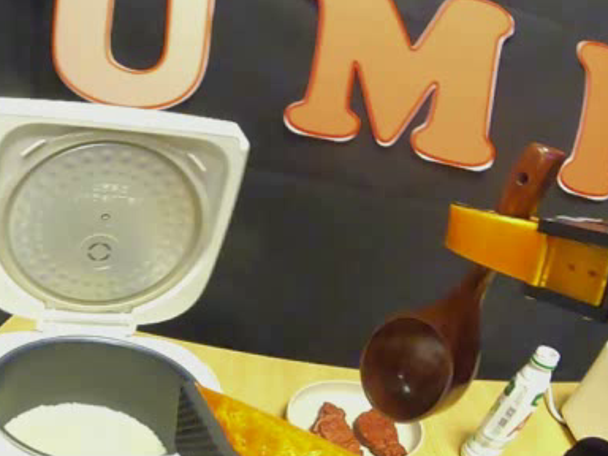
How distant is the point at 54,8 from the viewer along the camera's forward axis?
0.735 m

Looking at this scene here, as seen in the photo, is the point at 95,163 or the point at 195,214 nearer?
the point at 95,163

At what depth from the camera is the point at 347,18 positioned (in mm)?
723

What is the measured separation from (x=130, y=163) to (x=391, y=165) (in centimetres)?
47.5

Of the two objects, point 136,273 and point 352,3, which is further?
point 352,3

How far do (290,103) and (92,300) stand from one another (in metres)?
0.457

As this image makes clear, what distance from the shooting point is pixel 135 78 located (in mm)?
759

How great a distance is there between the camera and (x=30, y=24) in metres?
0.751

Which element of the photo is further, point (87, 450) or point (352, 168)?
point (352, 168)

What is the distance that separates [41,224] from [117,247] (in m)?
0.079

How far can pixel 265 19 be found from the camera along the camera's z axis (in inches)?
28.63

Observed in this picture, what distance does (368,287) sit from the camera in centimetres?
83.8

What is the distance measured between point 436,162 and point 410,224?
11.3 centimetres

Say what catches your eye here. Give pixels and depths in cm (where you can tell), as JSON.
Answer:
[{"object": "wooden spoon", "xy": [436, 334]}, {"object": "small dish", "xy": [355, 421], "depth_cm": 65.5}, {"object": "small white bottle", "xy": [515, 395]}]

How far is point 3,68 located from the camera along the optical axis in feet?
2.500

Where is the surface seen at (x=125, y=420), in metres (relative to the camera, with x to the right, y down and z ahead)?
(-0.173, 0.243, 0.497)

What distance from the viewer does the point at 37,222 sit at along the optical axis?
1.337ft

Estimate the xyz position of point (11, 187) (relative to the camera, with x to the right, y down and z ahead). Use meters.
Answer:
(-0.247, -0.039, 0.377)
